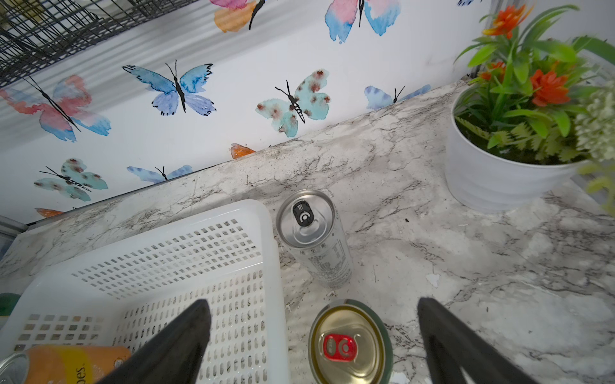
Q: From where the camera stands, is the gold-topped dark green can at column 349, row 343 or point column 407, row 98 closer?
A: gold-topped dark green can at column 349, row 343
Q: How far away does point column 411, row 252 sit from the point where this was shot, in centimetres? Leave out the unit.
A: 28.5
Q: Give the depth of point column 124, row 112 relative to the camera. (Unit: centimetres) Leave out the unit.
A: 40.1
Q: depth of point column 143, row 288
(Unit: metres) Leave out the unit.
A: 0.331
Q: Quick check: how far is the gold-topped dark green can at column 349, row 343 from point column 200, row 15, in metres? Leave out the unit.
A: 0.427
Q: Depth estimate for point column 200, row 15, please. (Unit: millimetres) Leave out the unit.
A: 318
